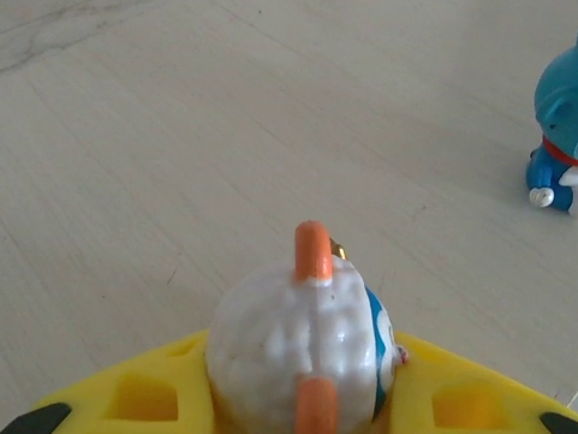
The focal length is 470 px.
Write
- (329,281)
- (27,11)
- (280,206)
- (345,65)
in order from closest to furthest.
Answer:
(329,281) → (280,206) → (345,65) → (27,11)

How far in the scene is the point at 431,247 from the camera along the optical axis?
0.12 metres

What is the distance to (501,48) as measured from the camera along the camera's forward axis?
0.555 ft

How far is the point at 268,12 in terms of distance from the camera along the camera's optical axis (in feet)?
0.63

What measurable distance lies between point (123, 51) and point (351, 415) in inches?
6.47

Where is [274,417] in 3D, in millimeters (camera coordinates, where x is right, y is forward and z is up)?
(-2, 63, -27)

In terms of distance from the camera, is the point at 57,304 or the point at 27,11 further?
the point at 27,11

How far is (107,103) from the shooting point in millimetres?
161

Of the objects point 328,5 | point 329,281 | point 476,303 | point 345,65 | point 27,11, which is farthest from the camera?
point 27,11

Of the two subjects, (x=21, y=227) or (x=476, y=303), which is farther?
(x=21, y=227)

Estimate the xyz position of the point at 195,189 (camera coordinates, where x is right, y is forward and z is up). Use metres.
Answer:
(-0.027, 0.136, 0.008)

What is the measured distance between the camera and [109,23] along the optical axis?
1.026 ft

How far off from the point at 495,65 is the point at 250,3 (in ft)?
0.33

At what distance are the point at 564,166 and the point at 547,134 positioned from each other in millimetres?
13

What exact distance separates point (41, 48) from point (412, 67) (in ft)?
0.81

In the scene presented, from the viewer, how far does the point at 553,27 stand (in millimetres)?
176

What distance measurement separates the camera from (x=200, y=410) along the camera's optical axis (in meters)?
0.07

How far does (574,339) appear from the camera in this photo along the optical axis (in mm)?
104

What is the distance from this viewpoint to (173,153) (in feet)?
0.48

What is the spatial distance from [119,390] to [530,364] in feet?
0.28

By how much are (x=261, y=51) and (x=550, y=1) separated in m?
0.12

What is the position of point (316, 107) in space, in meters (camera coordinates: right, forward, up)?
(0.009, 0.155, 0.036)
